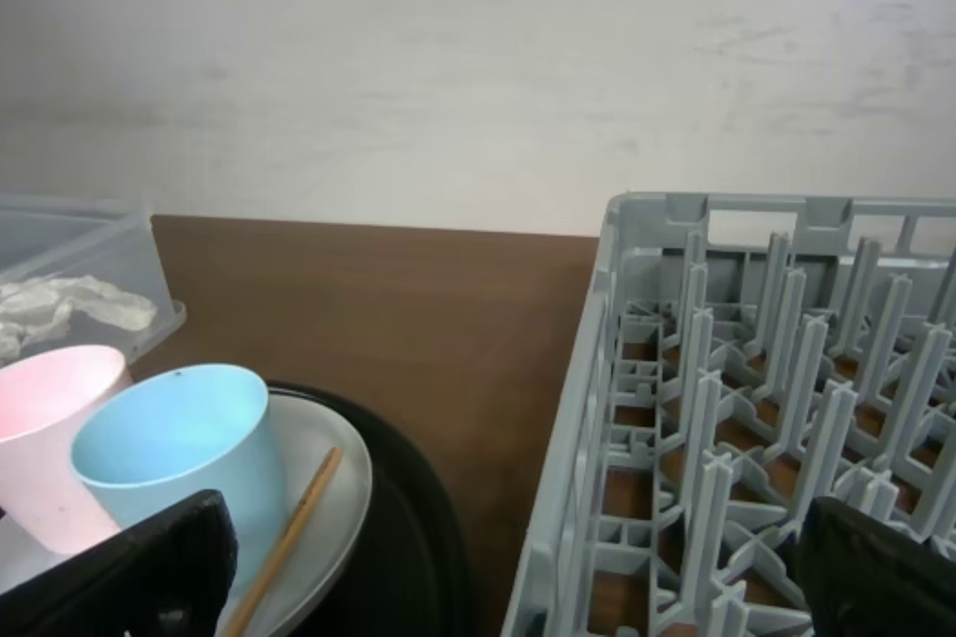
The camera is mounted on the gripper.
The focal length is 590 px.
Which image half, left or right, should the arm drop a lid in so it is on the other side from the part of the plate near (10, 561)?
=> right
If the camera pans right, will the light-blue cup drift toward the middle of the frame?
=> no
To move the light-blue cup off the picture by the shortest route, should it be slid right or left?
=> left
